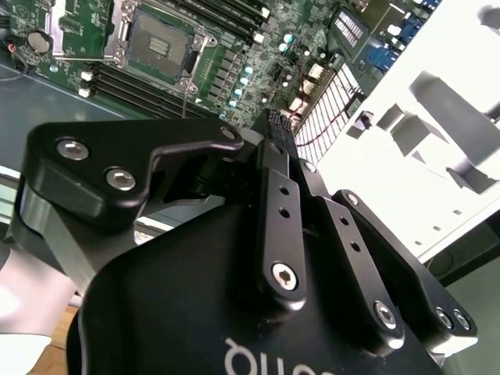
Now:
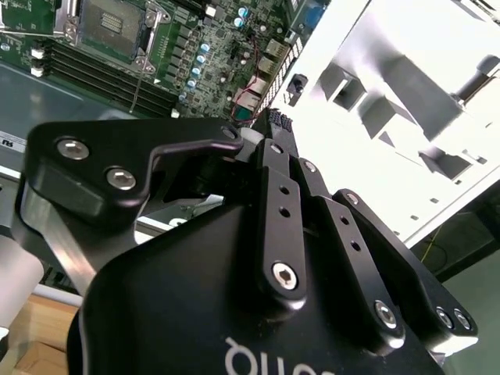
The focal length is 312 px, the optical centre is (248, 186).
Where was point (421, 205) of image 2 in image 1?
[444, 216]
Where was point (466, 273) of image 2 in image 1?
[472, 276]
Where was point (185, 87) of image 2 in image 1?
[225, 106]
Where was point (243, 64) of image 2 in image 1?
[285, 86]
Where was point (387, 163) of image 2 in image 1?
[415, 177]
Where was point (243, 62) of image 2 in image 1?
[285, 84]
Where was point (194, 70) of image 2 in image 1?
[236, 91]
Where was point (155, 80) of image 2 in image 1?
[197, 100]
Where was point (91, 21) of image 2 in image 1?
[139, 45]
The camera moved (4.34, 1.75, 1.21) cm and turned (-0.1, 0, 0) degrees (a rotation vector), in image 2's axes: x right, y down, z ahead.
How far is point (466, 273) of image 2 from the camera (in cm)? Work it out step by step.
Match in image 1: (472, 276)
Lens distortion: small
With the camera's turn undone = (472, 276) rotated by (0.1, 0, 0) degrees = (472, 275)
Disparity in x = 472 − 466 = 6 px, too small to triangulate
Depth by eye ≈ 174.5 cm
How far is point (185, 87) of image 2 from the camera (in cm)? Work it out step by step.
Match in image 1: (225, 106)
Lens distortion: small
With the camera's turn undone = (225, 106) rotated by (0.1, 0, 0) degrees = (225, 105)
Disparity in x = 225 − 185 = 40 px
Pixels from centre = 225 − 248 = -23 px
Depth = (focal length × move right − pixels from centre × move ahead) / disparity = (312 × 4.34 − (-23) × 1.21) / 40 = (1354.08 − (-27.83)) / 40 = 1381.91 / 40 = 34.5 cm
